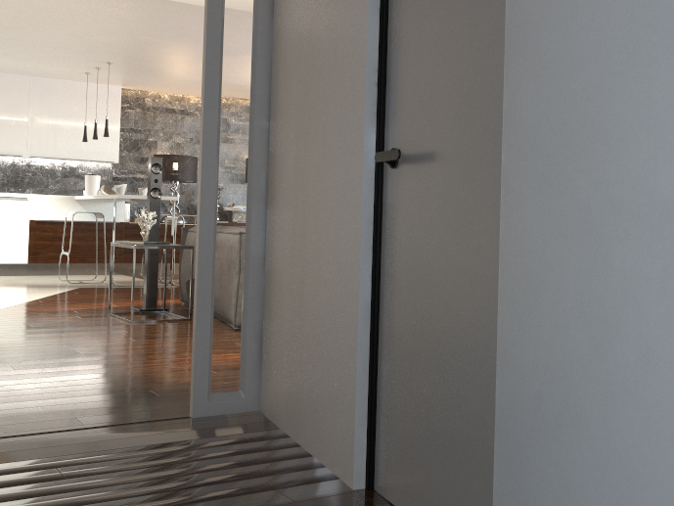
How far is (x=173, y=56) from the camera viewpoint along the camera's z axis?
30.7 ft

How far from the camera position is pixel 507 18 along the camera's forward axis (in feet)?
4.60

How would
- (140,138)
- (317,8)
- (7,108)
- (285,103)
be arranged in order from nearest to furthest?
(317,8) < (285,103) < (7,108) < (140,138)

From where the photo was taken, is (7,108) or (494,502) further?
(7,108)

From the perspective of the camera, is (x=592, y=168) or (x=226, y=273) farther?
(x=226, y=273)

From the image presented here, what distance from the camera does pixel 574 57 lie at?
1221mm

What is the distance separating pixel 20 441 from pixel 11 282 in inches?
287

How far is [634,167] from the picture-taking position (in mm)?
1096

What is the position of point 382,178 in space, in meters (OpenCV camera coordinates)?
(0.14, -0.22, 2.52)

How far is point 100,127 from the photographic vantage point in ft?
38.1

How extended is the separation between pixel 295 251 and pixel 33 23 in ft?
19.3

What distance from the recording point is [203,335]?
347 cm

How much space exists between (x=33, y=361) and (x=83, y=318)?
1978mm

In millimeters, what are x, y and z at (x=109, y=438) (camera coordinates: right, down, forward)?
(-785, 641, 3131)

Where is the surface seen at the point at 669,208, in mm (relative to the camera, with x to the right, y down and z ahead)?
(412, -54, 1034)

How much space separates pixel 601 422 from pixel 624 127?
40 centimetres

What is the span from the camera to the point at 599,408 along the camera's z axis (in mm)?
1167

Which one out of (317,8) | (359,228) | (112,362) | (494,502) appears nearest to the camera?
(494,502)

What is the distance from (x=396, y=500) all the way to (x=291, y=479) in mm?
404

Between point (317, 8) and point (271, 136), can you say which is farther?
point (271, 136)

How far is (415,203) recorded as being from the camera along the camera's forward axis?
231cm

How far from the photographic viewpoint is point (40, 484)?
261 cm

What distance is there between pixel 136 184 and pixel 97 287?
3051 mm
